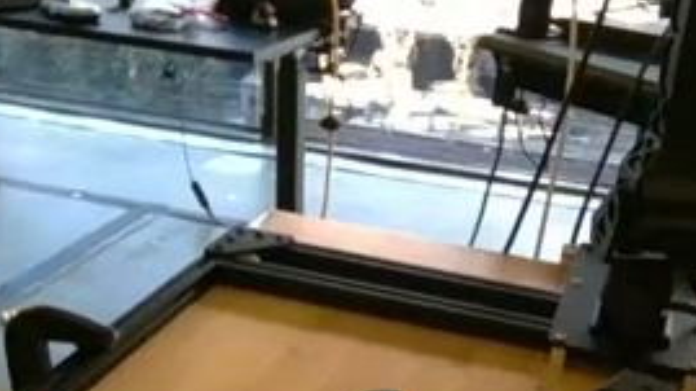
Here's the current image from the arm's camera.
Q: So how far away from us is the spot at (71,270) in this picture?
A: 256 cm
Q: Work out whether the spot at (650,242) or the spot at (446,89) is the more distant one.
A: the spot at (446,89)
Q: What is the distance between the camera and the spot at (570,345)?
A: 64 cm
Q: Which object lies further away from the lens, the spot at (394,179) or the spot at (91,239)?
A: the spot at (394,179)
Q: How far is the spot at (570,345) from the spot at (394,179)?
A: 256 cm
